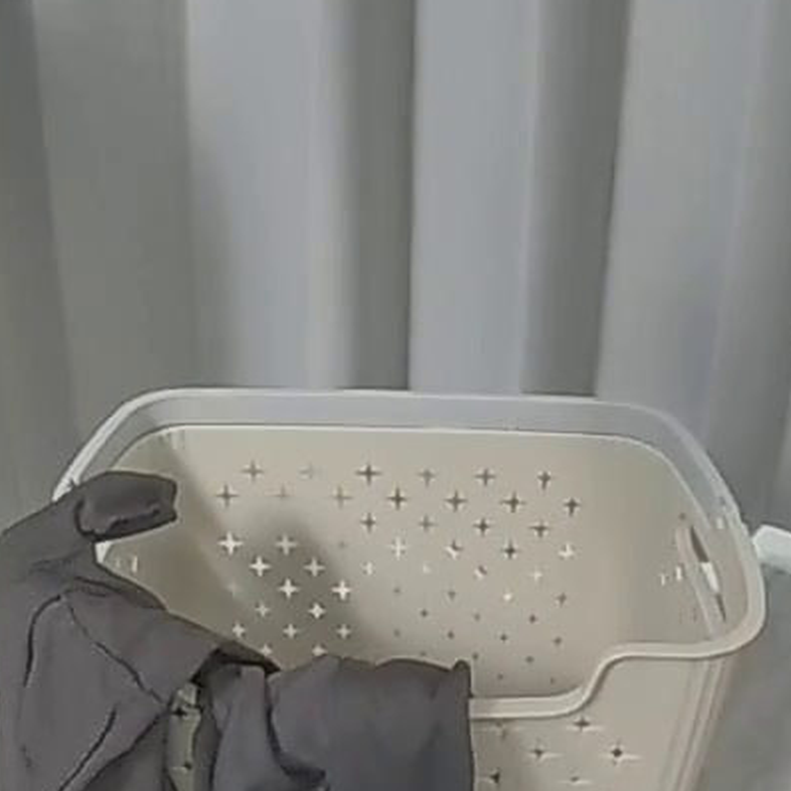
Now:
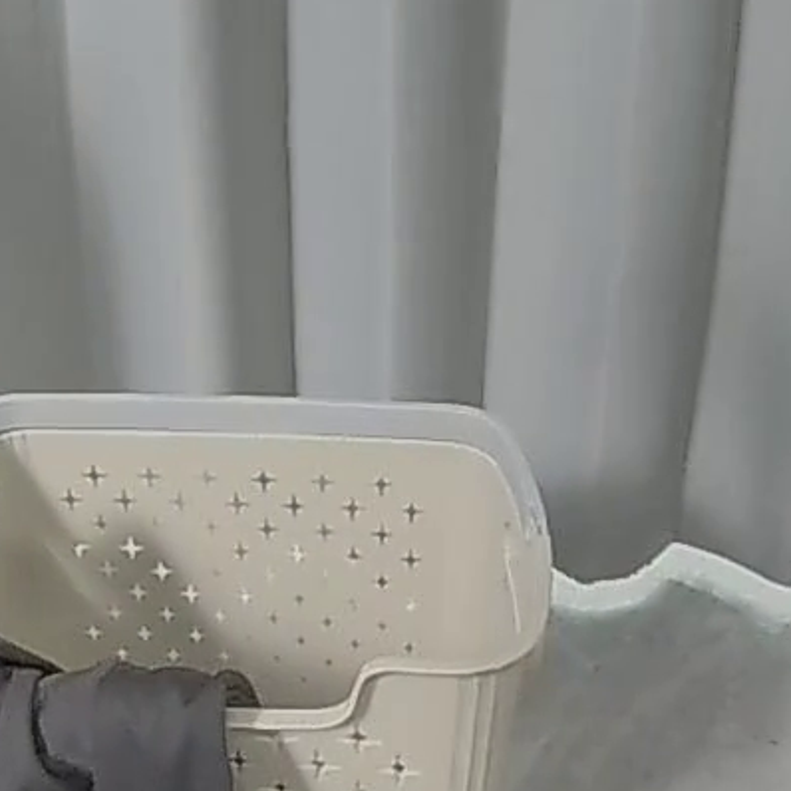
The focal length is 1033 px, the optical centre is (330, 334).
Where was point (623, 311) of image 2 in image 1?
[736, 309]
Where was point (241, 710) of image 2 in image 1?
[475, 701]
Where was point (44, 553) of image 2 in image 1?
[196, 550]
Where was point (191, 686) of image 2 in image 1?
[432, 678]
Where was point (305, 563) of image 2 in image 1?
[461, 557]
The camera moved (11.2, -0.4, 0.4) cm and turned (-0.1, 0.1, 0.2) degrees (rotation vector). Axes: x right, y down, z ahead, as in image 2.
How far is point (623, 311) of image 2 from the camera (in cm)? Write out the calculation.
Same point in image 1: (736, 309)
Lens distortion: too large to triangulate
Estimated depth ≈ 94.7 cm
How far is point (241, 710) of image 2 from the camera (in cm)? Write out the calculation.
Same point in image 1: (475, 701)
Lens distortion: too large to triangulate
Estimated depth ≈ 47.8 cm
